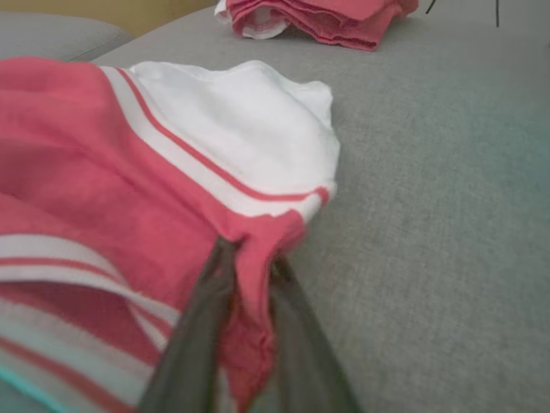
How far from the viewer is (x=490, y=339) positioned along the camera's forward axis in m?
0.095

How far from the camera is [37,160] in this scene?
0.312 ft

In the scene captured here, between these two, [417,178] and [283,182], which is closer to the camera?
[283,182]

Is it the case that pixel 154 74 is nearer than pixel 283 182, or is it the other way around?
pixel 283 182

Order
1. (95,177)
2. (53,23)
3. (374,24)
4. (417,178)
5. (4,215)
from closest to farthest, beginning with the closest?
(4,215), (95,177), (417,178), (374,24), (53,23)

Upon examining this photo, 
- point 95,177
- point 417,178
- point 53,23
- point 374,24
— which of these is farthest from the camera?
point 53,23

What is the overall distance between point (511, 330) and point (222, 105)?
15.0cm

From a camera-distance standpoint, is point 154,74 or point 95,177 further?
point 154,74

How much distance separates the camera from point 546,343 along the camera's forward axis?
3.83 inches

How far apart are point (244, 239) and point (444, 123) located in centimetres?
15.1

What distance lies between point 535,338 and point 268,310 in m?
0.094

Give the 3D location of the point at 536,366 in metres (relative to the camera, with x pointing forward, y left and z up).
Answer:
(0.092, -0.084, -0.051)

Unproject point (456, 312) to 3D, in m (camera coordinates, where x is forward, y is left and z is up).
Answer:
(0.100, -0.062, -0.037)

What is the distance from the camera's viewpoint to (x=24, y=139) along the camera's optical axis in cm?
10.1

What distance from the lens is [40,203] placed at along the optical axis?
90mm

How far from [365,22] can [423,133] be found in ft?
0.402

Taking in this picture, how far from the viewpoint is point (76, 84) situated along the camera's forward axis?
0.121 meters

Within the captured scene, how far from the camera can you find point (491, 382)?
0.087 m

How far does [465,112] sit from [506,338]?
0.145 meters

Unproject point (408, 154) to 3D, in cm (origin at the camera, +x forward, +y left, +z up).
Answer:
(15.3, -6.9, 2.7)

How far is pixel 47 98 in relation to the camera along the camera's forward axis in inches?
4.25

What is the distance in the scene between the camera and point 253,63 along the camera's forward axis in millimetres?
167

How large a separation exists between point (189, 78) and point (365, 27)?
158 millimetres
